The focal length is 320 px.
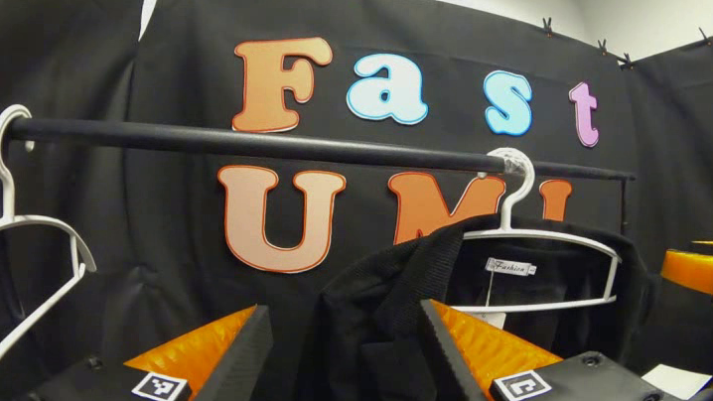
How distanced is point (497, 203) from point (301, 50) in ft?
2.506

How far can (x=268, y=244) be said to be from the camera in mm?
787

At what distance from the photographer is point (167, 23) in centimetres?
72.9

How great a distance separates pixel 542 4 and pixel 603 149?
1.783 m

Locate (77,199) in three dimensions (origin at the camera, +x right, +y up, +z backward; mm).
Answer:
(-642, -24, -529)

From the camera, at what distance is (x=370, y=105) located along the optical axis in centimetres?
83.9

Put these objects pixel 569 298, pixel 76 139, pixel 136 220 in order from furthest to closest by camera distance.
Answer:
pixel 136 220 > pixel 569 298 > pixel 76 139

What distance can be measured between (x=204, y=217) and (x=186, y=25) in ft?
2.243

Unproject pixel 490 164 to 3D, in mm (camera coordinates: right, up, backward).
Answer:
(129, 37, -285)

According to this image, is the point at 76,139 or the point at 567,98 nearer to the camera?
the point at 76,139

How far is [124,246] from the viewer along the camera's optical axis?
2.163ft

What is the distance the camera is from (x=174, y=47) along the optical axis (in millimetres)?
742

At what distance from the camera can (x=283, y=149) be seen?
20.4 cm

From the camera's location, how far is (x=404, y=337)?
0.288 m

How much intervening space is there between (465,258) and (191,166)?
2.382ft

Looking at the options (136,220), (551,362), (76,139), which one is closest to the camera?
(551,362)

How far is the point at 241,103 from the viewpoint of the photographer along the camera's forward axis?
77.4 cm

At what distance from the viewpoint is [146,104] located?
0.712 metres

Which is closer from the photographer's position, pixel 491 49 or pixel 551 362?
pixel 551 362

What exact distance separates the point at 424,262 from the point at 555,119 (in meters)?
0.895

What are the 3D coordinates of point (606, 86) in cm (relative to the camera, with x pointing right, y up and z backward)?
(94.3, 43.7, -84.1)

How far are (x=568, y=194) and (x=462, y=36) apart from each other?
0.700 m

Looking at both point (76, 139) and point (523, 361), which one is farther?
point (76, 139)
